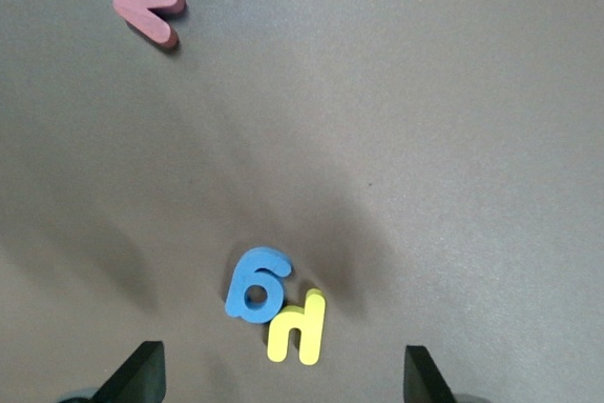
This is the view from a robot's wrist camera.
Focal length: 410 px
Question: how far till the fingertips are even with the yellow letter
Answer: 10 mm

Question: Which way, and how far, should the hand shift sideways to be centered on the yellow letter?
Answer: 8 mm right

